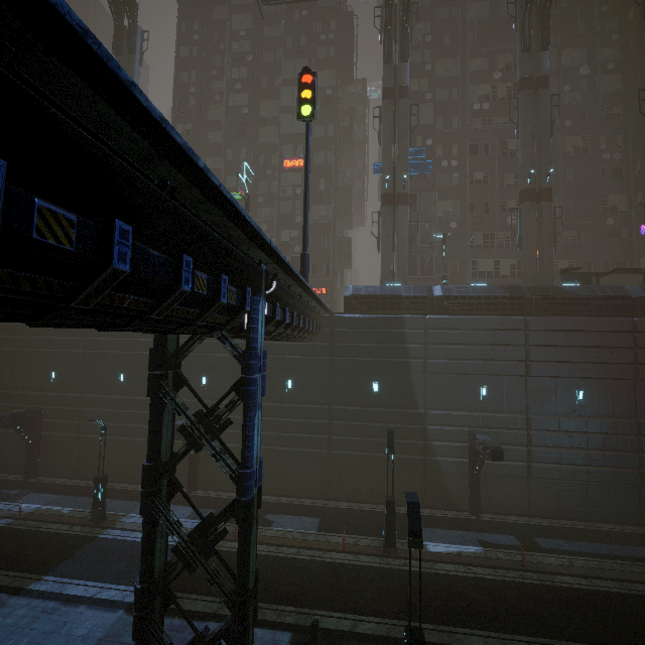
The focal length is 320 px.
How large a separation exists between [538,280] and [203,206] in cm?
2682

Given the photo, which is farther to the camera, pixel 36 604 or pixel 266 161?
pixel 266 161

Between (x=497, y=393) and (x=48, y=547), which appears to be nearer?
(x=48, y=547)

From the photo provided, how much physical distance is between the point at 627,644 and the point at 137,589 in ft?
52.0

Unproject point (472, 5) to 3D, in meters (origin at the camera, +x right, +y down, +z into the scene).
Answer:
(15.49, -32.80, 33.38)

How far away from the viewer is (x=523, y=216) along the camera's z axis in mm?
24641

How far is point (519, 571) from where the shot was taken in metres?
14.5

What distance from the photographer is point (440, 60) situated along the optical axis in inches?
1313

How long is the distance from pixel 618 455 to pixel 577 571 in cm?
795

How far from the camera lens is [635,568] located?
48.5ft

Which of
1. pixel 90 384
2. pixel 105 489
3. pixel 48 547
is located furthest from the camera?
pixel 90 384

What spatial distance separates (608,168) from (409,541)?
1529 inches

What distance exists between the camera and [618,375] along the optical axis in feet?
62.4

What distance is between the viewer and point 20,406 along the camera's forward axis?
2370 cm

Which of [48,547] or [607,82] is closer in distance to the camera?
[48,547]

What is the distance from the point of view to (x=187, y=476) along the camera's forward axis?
69.0 feet

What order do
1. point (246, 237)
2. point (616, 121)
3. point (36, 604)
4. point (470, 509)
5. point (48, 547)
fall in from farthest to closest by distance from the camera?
point (616, 121) → point (470, 509) → point (48, 547) → point (36, 604) → point (246, 237)

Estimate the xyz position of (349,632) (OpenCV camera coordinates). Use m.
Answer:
(0.92, 10.73, 11.16)

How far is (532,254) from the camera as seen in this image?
2428 cm

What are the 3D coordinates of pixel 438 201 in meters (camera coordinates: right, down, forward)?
(11.66, -12.17, 32.31)

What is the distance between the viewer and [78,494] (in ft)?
67.8

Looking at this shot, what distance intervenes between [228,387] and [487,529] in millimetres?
17539

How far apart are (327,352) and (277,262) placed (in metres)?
13.1
